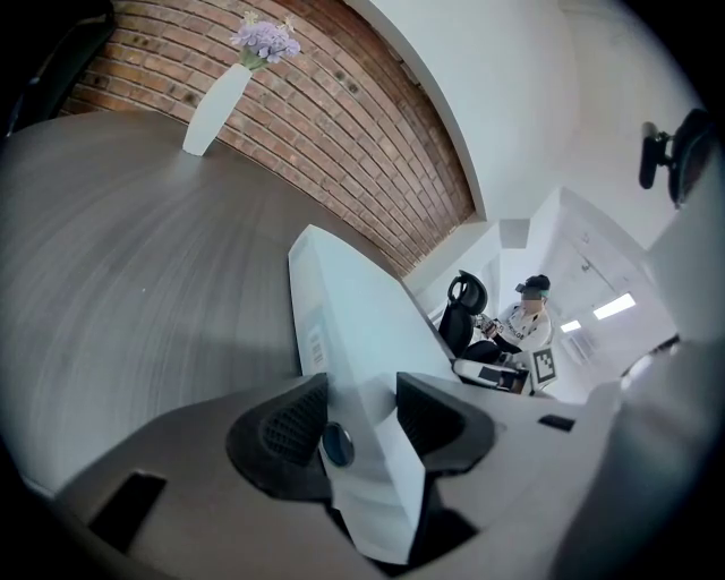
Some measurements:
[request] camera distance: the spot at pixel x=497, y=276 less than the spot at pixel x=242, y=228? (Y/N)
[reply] N.
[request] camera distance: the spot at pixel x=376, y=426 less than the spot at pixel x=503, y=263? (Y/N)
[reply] Y.
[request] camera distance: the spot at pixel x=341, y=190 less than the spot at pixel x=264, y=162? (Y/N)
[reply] N.
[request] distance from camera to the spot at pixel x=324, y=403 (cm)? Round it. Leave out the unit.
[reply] 9
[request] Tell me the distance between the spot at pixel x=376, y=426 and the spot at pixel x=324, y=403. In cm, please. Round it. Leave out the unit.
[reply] 3
